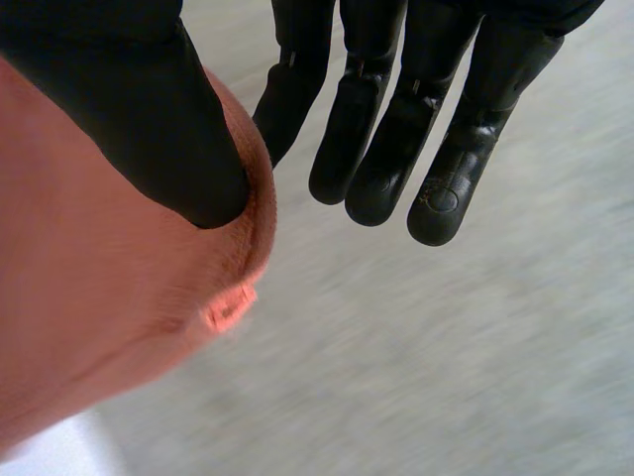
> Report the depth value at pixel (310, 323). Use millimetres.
Its depth is about 553 mm.
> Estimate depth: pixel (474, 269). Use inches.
22.9 in or so.
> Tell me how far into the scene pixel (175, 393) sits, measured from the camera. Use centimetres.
It's about 52.7 cm away.
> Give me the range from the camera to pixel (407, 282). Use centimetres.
Close to 57.1 cm.
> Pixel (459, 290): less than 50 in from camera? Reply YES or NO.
YES
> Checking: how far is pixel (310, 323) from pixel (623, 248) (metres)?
roughly 0.502 m
